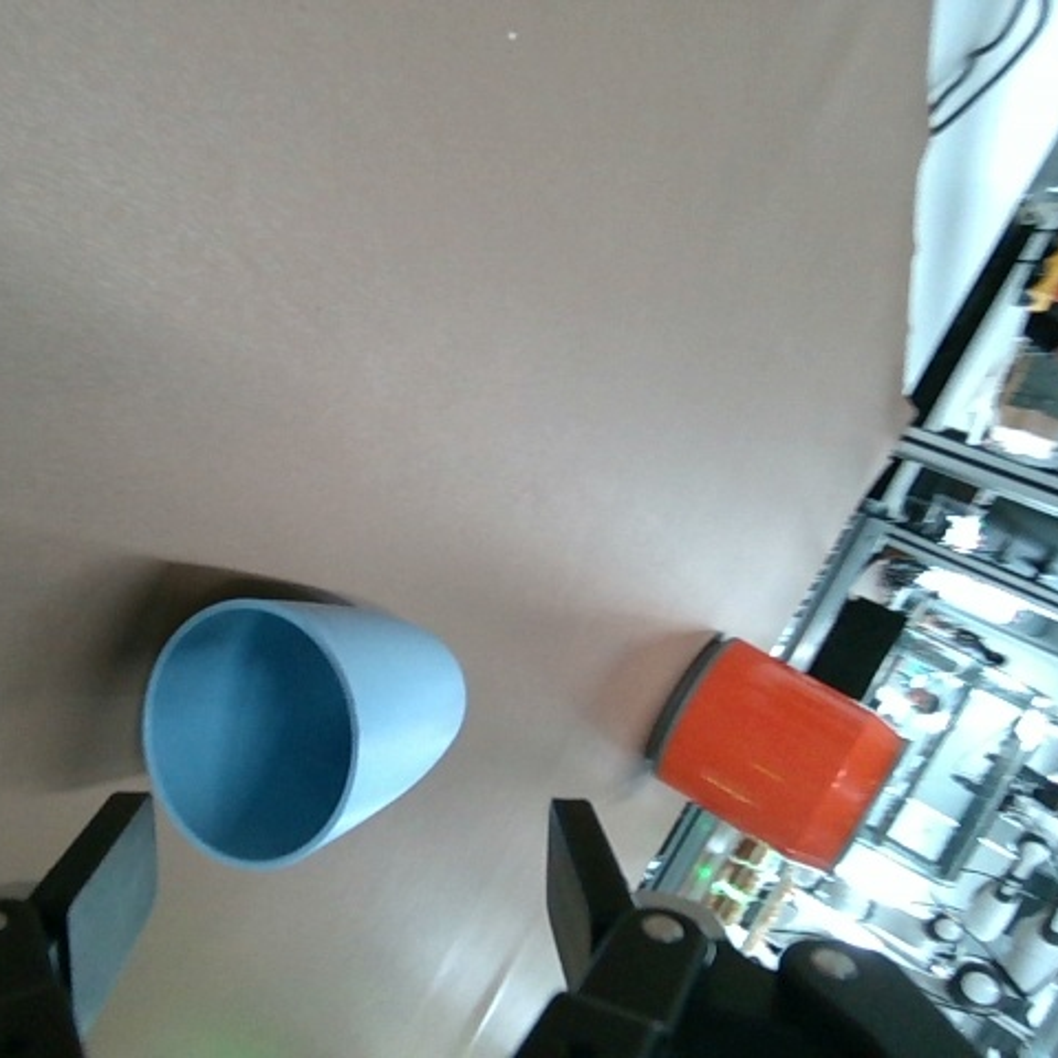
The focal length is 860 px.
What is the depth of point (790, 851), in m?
0.84
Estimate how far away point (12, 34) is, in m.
0.16
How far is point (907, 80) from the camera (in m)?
0.59
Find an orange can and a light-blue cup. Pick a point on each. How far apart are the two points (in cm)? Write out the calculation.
Orange can: pixel (754, 739), depth ≈ 85.3 cm
Light-blue cup: pixel (294, 715), depth ≈ 29.7 cm
Gap across the image ≈ 41.3 cm
Depth gap = 85.3 − 29.7 = 55.6 cm
Straight-line distance = √(gap across the image² + depth gap²) = √(41.3² + 55.6²) = 69.3 cm
